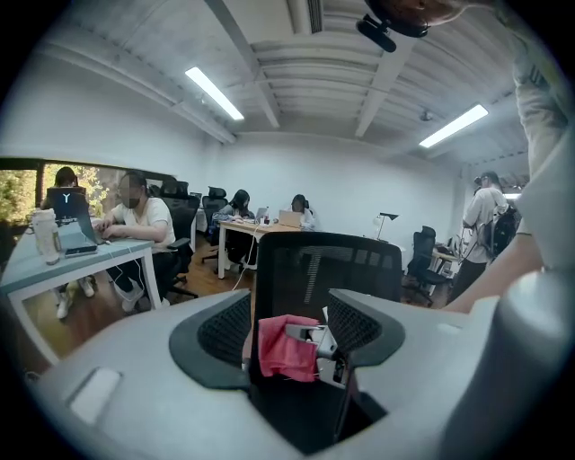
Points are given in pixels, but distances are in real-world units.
Between the point at [224, 129] and the point at [309, 217], how far is it?
2.59 m

Ranking the point at [309, 217] and the point at [268, 136] by distance from the camera, which comes out farther?
the point at [268, 136]

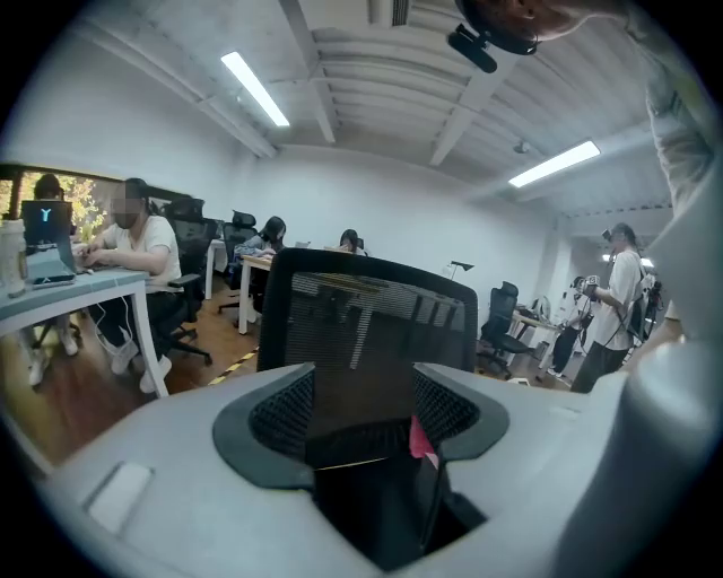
Between the point at [412, 200] and the point at [261, 195], how far is it?
2.56 m

Ranking the point at [272, 244] and the point at [412, 200] by distance from the camera, which comes out farther?
the point at [412, 200]

